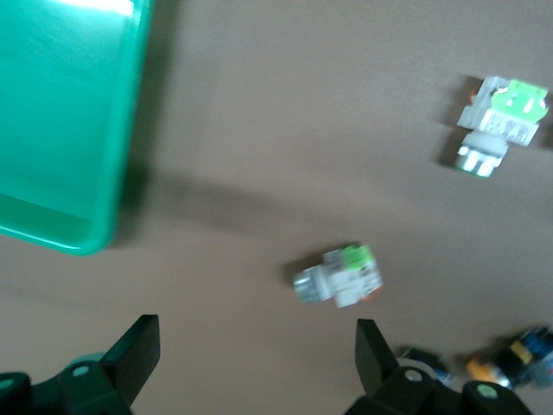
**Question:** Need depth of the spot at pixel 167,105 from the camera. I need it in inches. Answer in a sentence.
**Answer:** The spot at pixel 167,105 sits 9.3 in from the camera.

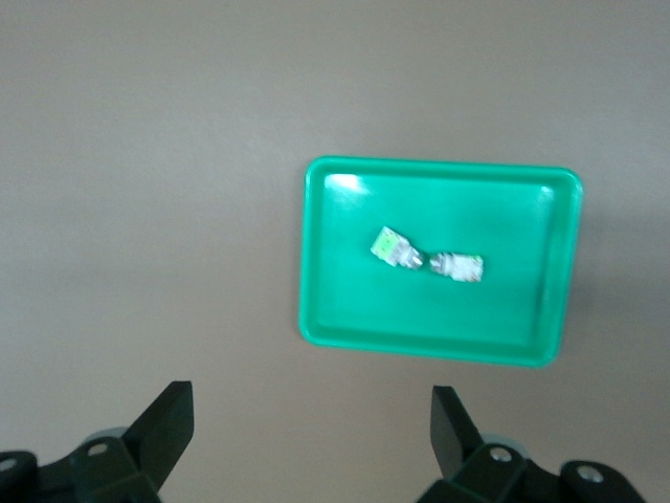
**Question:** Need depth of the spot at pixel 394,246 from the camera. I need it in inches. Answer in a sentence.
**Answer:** The spot at pixel 394,246 sits 20.4 in from the camera.

